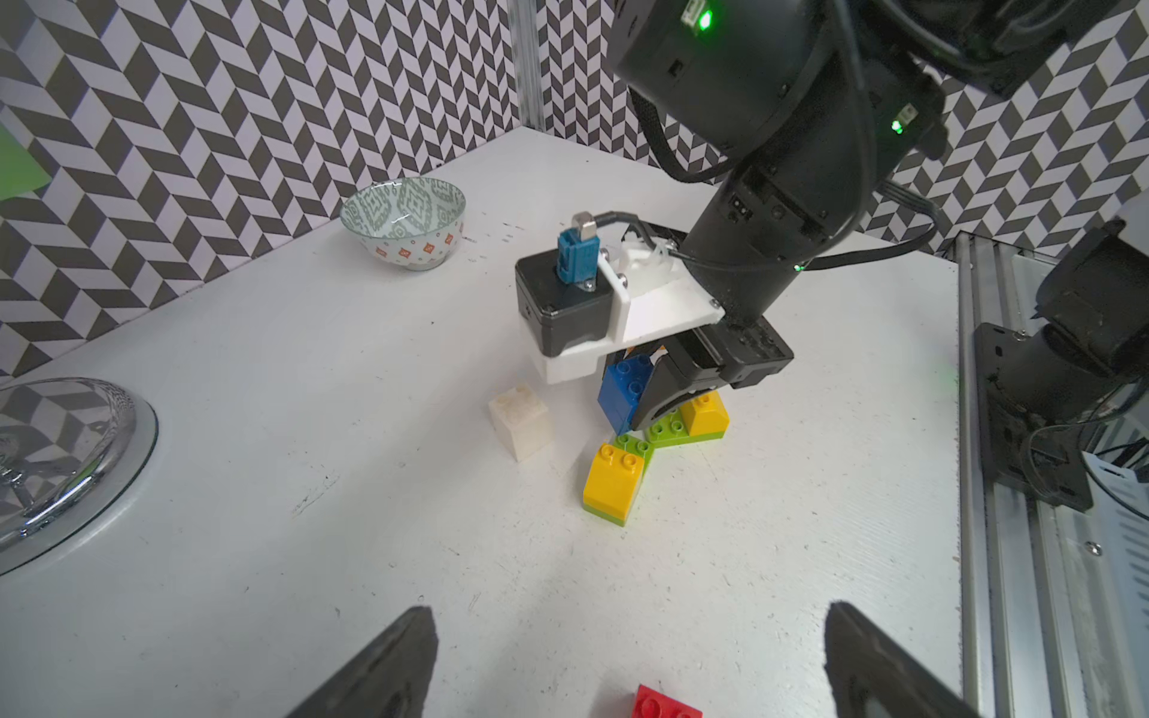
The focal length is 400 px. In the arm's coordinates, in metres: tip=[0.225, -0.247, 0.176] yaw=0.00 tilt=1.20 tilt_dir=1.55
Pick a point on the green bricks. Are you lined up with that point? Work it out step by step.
Green bricks: at (668, 431)
Spot straight below the gripper: (597, 695)
Error right in the picture ≈ 0.054 m
Error up in the picture ≈ 0.154 m
Picture right, in the arm's axes = (cos(yaw), sin(yaw)) = (cos(0.00), sin(0.00)) = (1.000, 0.000)
Picture up, in the arm's axes = (-sin(yaw), cos(yaw)) = (0.000, 1.000)
Move = error right * picture right + error up * picture up = 0.054 * (1.000, 0.000) + 0.154 * (0.000, 1.000) = (0.054, 0.154) m
Goal = tip + move = (0.225, -0.247) + (0.054, 0.154) = (0.279, -0.093) m
Distance to move = sqrt(0.054^2 + 0.154^2) = 0.163 m
Lined up (within 0.02 m)? 0.163 >= 0.02, so no
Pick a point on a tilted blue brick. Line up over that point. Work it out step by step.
Tilted blue brick: at (621, 385)
Spot straight below the gripper: (597, 695)
Error right in the picture ≈ 0.015 m
Error up in the picture ≈ 0.150 m
Picture right, in the arm's axes = (cos(yaw), sin(yaw)) = (cos(0.00), sin(0.00)) = (1.000, 0.000)
Picture up, in the arm's axes = (-sin(yaw), cos(yaw)) = (0.000, 1.000)
Move = error right * picture right + error up * picture up = 0.015 * (1.000, 0.000) + 0.150 * (0.000, 1.000) = (0.015, 0.150) m
Goal = tip + move = (0.225, -0.247) + (0.015, 0.150) = (0.240, -0.097) m
Distance to move = sqrt(0.015^2 + 0.150^2) = 0.151 m
Lined up to begin with (within 0.02 m)? 0.151 >= 0.02, so no
